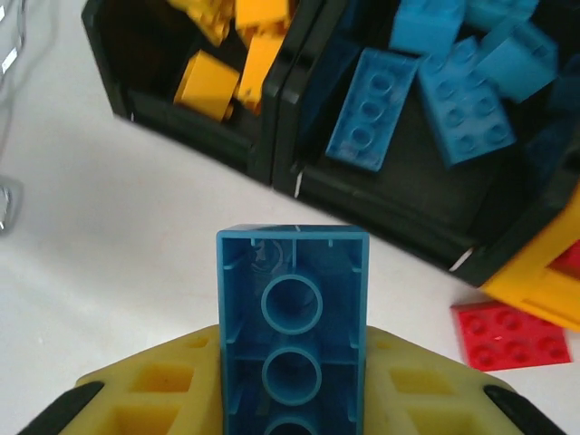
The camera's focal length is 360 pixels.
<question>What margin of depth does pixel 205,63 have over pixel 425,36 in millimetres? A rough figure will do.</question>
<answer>36 millimeters.</answer>
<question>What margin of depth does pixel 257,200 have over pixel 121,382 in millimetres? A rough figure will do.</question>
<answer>174 millimeters.</answer>
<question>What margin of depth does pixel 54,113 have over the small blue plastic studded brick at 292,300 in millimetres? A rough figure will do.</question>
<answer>197 millimeters.</answer>
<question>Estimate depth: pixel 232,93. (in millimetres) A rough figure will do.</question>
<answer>232 millimeters.</answer>
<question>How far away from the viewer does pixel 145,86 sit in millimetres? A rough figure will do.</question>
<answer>234 millimeters.</answer>
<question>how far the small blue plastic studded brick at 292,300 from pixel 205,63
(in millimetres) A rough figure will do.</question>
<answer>186 millimeters.</answer>
